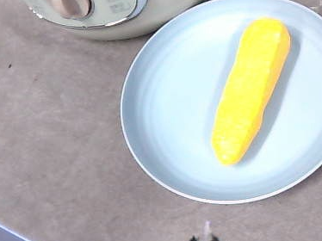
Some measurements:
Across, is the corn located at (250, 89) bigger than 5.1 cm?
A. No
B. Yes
A. No
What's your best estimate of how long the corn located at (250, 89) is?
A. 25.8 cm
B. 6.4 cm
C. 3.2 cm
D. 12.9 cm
D. 12.9 cm
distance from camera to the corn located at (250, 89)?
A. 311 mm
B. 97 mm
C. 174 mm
A. 311 mm
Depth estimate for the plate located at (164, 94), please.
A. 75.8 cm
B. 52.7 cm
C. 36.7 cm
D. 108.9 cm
C. 36.7 cm
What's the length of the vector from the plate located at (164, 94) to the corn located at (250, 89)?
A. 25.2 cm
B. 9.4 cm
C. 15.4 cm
B. 9.4 cm
